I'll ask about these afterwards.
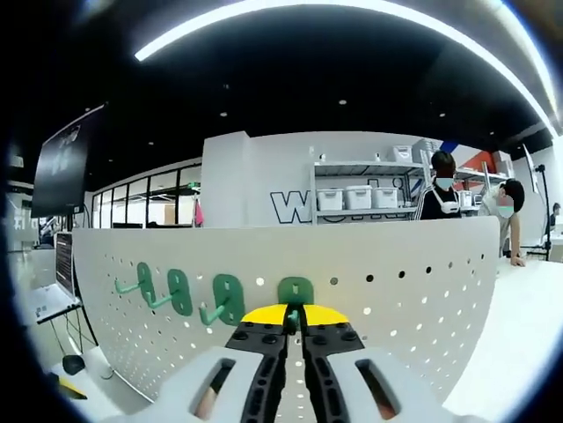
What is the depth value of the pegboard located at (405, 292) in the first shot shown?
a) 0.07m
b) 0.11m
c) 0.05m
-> b)
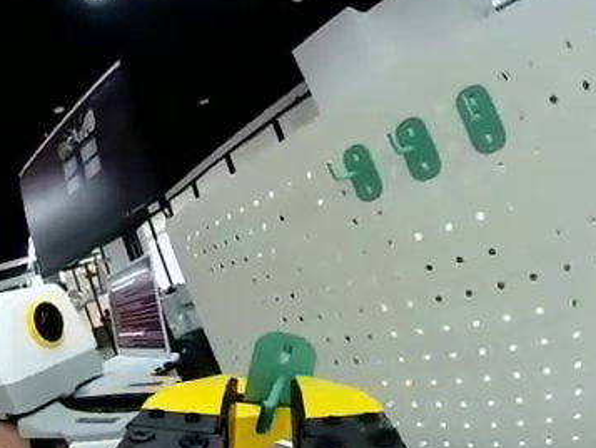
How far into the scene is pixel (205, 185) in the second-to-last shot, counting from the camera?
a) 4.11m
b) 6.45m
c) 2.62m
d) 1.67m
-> c)
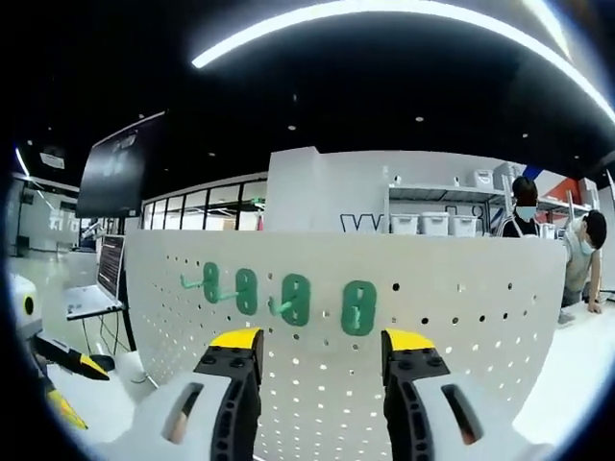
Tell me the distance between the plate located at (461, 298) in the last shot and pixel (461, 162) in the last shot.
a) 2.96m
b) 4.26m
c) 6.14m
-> a)
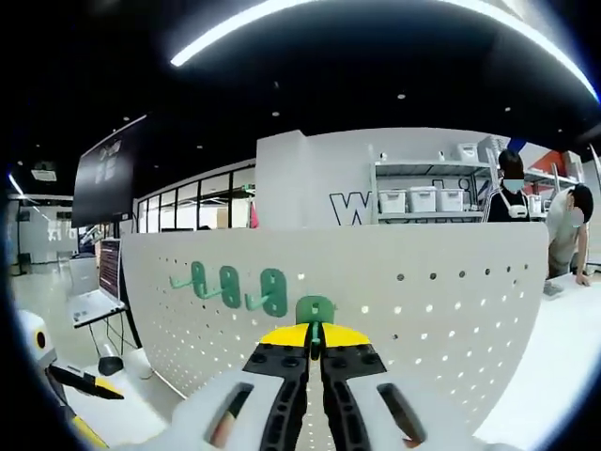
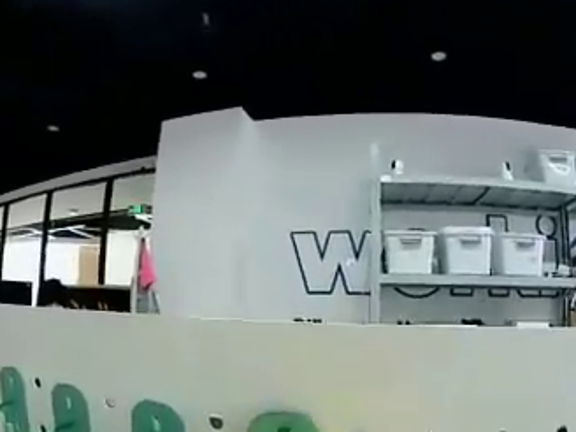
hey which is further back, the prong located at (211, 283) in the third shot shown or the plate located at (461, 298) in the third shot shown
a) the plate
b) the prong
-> b)
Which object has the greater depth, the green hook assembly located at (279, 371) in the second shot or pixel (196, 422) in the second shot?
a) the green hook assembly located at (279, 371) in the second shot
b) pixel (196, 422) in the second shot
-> a)
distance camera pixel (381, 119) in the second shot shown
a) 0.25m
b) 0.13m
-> a)
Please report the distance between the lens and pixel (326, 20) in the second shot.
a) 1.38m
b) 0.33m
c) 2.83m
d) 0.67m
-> c)
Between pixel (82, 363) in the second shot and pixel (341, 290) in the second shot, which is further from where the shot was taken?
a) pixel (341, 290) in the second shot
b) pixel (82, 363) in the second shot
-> a)
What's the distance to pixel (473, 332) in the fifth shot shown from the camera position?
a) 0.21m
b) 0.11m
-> b)
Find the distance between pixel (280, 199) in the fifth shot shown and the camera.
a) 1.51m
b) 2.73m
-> b)
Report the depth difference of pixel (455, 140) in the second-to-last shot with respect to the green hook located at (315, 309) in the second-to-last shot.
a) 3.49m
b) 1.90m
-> b)
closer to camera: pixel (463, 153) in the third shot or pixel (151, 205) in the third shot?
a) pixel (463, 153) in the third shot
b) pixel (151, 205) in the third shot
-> a)
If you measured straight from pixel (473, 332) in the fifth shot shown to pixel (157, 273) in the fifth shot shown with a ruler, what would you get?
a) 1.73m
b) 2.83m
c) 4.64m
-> b)
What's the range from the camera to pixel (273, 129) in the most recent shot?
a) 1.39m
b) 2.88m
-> b)
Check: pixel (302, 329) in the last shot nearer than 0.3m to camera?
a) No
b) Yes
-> b)
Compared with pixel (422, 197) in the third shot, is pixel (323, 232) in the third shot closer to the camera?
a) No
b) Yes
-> b)
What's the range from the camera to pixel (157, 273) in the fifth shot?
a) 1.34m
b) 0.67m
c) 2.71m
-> c)
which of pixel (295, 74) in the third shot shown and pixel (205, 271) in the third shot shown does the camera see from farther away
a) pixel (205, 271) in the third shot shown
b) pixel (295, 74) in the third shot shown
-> b)
